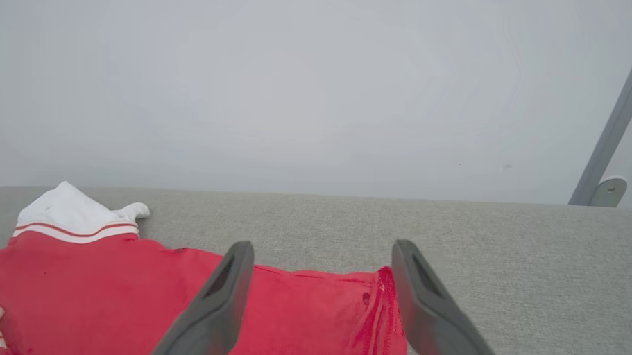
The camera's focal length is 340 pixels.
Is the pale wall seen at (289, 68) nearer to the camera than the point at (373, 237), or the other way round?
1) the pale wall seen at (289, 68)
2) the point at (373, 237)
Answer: 2) the point at (373, 237)
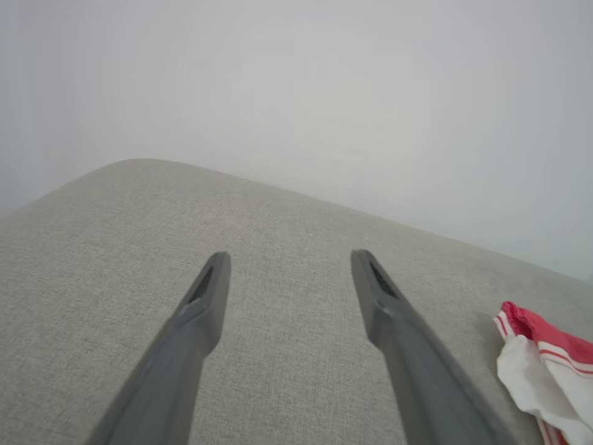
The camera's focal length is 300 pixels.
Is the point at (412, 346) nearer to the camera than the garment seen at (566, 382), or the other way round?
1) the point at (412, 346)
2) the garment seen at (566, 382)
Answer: 1) the point at (412, 346)
